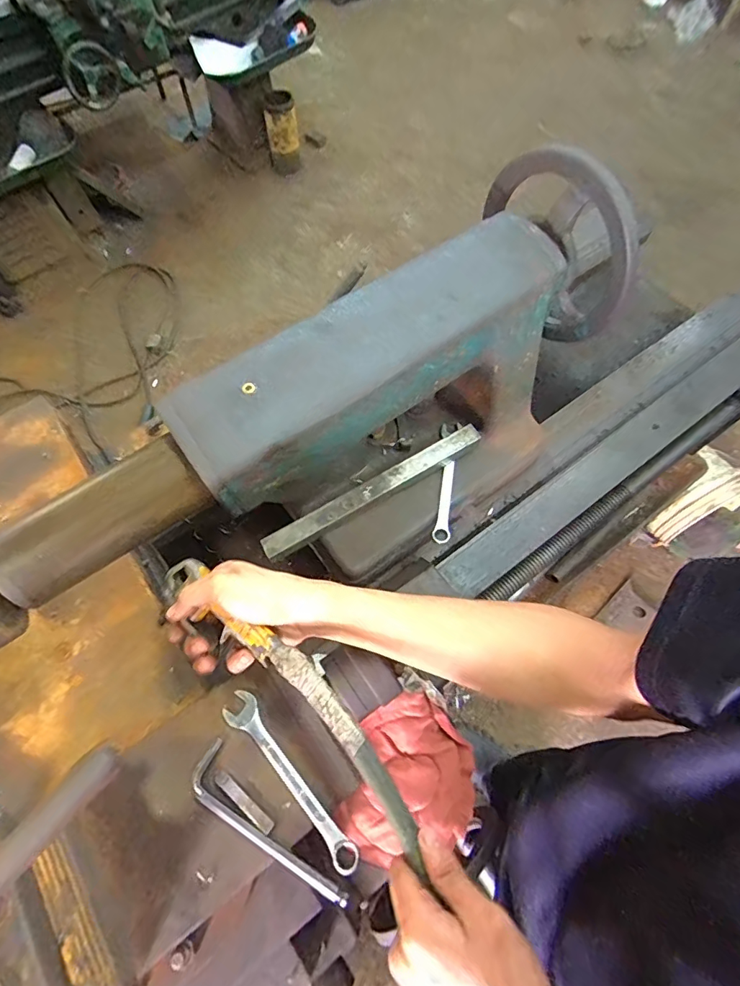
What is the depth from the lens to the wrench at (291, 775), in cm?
39.1
